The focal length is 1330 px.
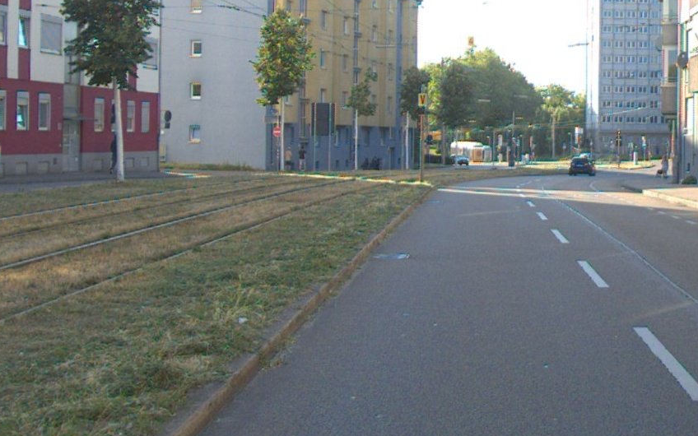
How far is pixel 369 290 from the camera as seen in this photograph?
13.8 metres

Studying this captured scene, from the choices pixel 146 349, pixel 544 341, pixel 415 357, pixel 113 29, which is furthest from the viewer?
pixel 113 29

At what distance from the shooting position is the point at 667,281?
14.6m

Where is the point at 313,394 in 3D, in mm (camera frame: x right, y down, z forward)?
(-207, 1018, 8259)

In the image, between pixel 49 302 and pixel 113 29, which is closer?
pixel 49 302

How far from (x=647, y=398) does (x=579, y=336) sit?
253 cm

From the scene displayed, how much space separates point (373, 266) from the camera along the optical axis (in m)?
16.3

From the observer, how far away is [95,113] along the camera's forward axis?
64.2m

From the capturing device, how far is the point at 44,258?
17.3m

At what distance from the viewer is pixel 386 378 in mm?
8751

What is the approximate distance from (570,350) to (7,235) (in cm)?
1278

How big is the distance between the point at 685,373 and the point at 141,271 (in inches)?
287

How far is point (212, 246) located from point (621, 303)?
737 cm

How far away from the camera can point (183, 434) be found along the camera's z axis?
6724 mm

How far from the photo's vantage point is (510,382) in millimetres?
8484

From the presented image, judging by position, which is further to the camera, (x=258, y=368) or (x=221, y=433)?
(x=258, y=368)

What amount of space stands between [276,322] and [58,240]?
394 inches

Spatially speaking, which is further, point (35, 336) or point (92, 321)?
point (92, 321)

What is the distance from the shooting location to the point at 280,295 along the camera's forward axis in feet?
39.6

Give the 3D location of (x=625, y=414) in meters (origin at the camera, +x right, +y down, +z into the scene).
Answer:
(1.56, 1.06, 7.45)

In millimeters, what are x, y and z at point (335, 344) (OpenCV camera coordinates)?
(-94, 900, 10156)

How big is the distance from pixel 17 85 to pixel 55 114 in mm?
3944

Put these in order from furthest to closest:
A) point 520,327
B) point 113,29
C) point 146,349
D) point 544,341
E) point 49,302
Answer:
point 113,29 → point 49,302 → point 520,327 → point 544,341 → point 146,349
